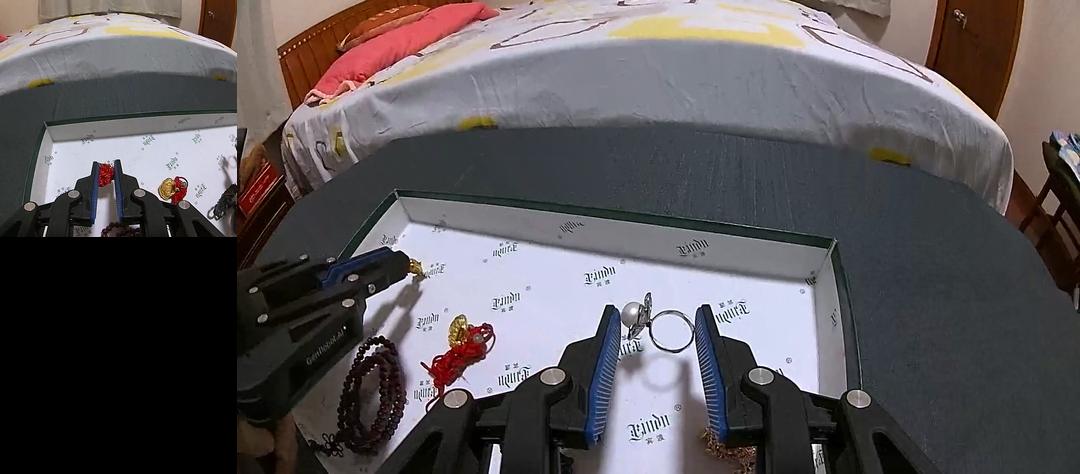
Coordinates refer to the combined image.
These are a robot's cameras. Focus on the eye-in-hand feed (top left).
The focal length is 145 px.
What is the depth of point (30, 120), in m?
0.235
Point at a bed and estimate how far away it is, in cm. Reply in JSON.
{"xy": [104, 50], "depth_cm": 32.1}
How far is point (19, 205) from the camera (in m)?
0.129
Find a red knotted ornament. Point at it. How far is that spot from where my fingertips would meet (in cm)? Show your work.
Where the fingertips would meet: at (106, 167), depth ≈ 13.1 cm
Red knotted ornament: at (106, 175), depth ≈ 11.7 cm
Forward = object depth - fingertip depth = 11.7 - 13.1 = -1.4 cm
Right of the fingertips ≈ 0.0 cm
Down from the fingertips ≈ 0.4 cm
Total distance = sqrt(forward^2 + right^2 + down^2) = sqrt((-1.4)^2 + 0.0^2 + 0.4^2) = 1.5 cm
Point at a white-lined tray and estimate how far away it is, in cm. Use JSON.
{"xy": [145, 125], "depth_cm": 17.4}
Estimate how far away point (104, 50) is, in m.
0.322
